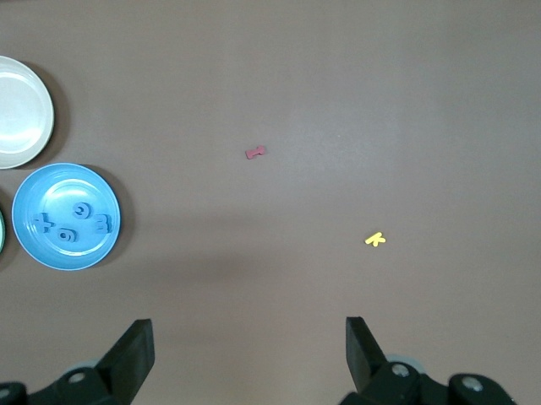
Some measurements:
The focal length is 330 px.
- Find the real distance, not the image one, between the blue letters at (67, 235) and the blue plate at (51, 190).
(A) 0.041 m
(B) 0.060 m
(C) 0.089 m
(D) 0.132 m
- C
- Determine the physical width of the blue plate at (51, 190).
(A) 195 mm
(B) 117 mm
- A
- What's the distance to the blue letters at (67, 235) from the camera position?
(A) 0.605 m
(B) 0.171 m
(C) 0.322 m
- A
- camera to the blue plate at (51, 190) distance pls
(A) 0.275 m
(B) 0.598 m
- B
